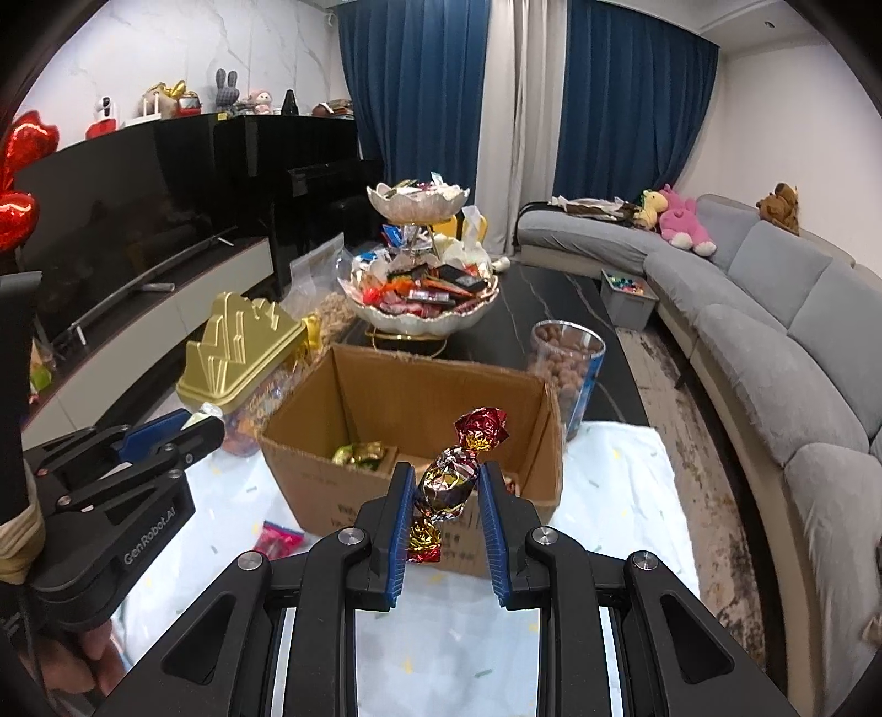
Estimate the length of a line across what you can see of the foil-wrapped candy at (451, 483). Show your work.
Actual span: about 1.7 cm
Endpoints: (426, 469), (470, 493)
Apparent span = sqrt((470 - 426)^2 + (493 - 469)^2) = 50 px
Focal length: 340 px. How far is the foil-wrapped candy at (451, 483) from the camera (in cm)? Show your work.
Distance from the camera = focal length * actual span / apparent span = 340 * 1.7 / 50 = 11.6 cm
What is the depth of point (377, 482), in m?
0.222
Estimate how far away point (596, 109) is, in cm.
173.6
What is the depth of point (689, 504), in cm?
77.0
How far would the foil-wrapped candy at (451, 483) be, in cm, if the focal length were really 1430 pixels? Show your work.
Distance from the camera = focal length * actual span / apparent span = 1430 * 1.7 / 50 = 48.6 cm
